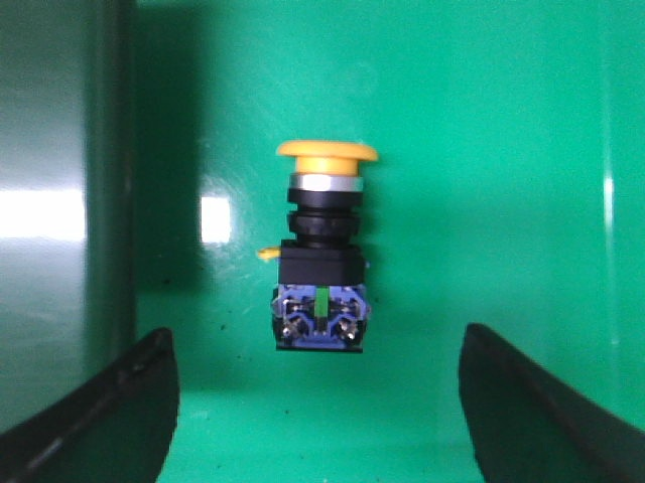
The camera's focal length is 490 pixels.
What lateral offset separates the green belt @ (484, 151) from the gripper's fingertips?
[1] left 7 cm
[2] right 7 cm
2
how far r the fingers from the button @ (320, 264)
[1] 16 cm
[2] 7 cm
2
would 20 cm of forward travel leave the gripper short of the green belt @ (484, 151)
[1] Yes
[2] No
2
